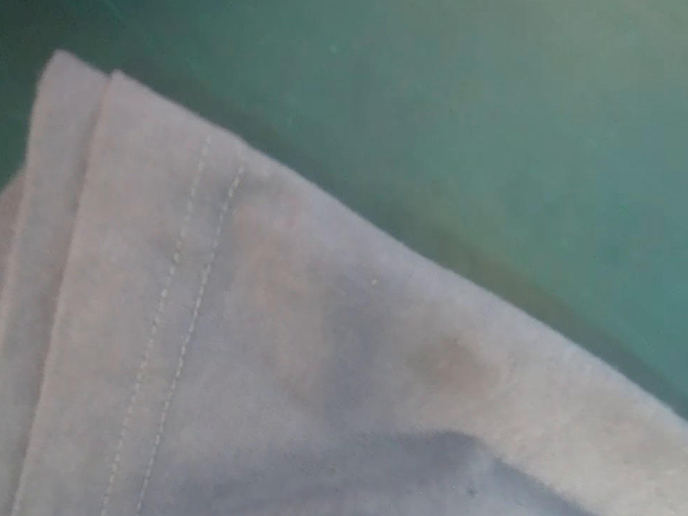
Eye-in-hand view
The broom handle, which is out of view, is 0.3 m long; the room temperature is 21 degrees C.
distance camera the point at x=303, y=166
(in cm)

10.4

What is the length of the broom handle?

0.3 m

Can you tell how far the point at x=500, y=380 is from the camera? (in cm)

10.6

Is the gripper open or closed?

No gripper is visible in this photo, so I can't tell whether it is open or closed.

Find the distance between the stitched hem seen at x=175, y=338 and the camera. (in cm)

8.5

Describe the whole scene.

A pale grey piece of cloth, possibly part of a garment, fills the lower left of the view, with two lines of stitching running alongside its edge. There is a darker smudge or shadow on the fabric, and the plain surface behind it is green. The picture is slightly blurry.

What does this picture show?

It shows a close-up of a piece of greyish fabric with a stitched edge on a green surface.

